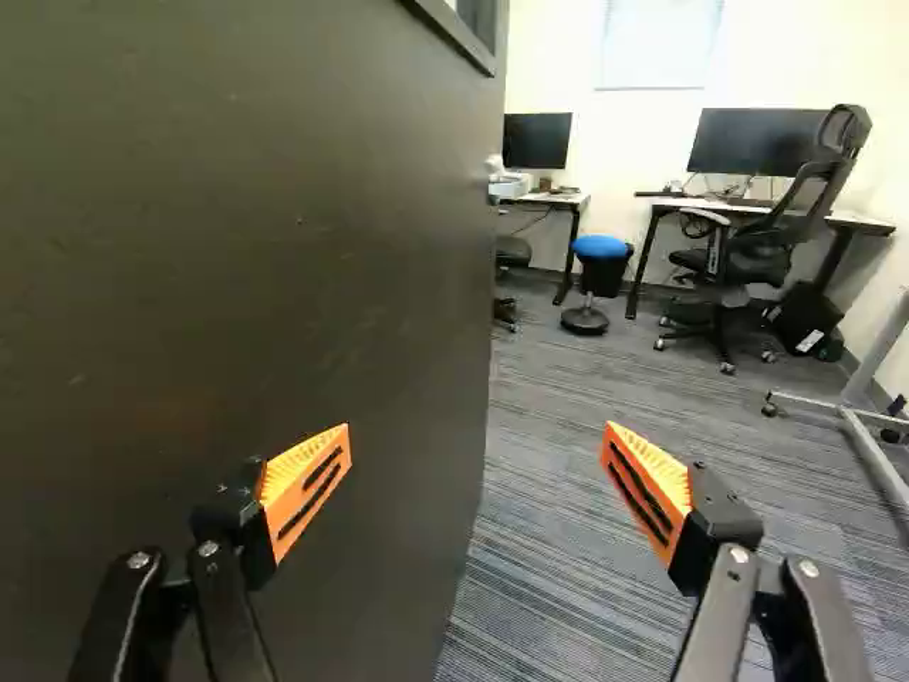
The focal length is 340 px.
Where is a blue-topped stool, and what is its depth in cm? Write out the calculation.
Location: (604, 256)
Opposite edges: (589, 334), (604, 235)
Size in the image = √((604 - 589)² + (334 - 235)²) = 100 px
Physical size ≈ 60.6 cm
Distance from the camera = focal length · physical size / size in the image = 340 · 60.6 / 100 = 206.0 cm
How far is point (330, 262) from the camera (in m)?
0.192
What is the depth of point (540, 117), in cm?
244.9
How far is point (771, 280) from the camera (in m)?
1.795
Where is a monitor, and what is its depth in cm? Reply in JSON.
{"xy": [534, 142], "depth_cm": 255.3}
